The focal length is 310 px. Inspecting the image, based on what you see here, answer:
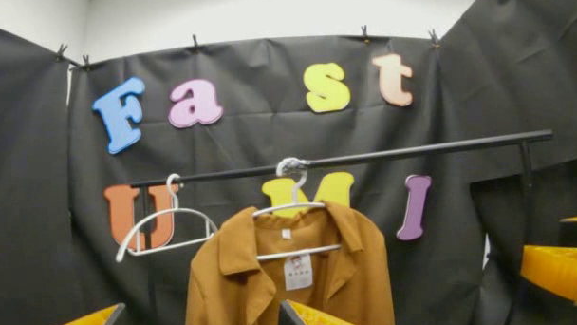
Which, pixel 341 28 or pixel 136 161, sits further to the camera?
pixel 341 28

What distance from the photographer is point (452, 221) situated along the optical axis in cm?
101.0

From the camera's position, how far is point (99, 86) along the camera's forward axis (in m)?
1.069

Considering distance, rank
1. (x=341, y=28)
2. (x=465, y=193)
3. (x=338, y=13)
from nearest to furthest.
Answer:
1. (x=465, y=193)
2. (x=341, y=28)
3. (x=338, y=13)

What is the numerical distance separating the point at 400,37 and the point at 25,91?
1.578 meters

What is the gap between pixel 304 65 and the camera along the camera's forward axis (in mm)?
1170

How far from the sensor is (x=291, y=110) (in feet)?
3.716

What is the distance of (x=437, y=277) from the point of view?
978 millimetres

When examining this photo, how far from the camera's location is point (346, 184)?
41.70 inches

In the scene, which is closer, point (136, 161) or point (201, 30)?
point (136, 161)

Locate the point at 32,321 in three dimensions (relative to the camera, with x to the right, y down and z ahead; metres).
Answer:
(-0.805, 0.618, 0.601)

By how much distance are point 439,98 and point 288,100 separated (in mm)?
646

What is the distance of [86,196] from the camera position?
3.171ft

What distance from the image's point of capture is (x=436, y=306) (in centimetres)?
95.2

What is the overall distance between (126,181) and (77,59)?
0.733 meters

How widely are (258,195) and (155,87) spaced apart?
25.02 inches

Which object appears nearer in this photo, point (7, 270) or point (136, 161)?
point (7, 270)

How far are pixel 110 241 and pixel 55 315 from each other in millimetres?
409

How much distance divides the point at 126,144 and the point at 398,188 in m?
1.040

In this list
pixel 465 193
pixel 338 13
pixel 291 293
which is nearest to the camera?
pixel 291 293

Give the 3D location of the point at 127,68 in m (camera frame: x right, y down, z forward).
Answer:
(-0.652, -0.464, 1.092)

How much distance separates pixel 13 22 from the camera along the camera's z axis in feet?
3.130

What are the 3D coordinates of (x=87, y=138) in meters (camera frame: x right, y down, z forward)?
(-0.786, -0.120, 1.009)
